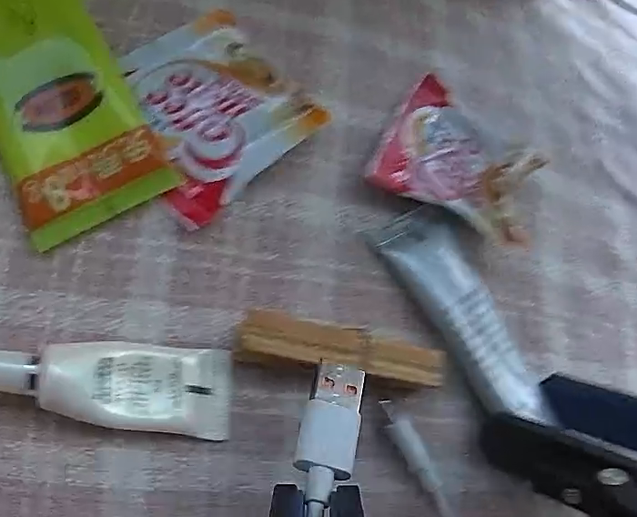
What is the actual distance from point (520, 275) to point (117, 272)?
0.449 feet

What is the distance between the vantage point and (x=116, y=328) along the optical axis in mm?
138

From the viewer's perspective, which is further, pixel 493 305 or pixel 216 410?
pixel 493 305

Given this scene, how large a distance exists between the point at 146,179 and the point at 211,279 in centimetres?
3.4

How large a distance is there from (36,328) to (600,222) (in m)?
0.219

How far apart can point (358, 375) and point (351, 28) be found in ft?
0.448

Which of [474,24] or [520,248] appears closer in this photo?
[520,248]

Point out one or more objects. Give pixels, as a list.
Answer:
- white USB cable [328, 435]

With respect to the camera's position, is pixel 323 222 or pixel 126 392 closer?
pixel 126 392

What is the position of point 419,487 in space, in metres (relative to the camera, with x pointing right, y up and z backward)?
(0.030, -0.067, -0.154)

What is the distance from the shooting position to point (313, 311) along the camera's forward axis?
159mm

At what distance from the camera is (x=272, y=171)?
17.0 cm

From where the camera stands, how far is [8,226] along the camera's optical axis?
135 mm

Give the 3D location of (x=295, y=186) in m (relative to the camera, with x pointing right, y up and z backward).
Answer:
(-0.007, 0.022, -0.171)

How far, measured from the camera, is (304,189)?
0.564 feet

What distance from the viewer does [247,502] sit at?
5.30 inches

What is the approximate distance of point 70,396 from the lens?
0.121m

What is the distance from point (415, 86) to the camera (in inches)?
8.07
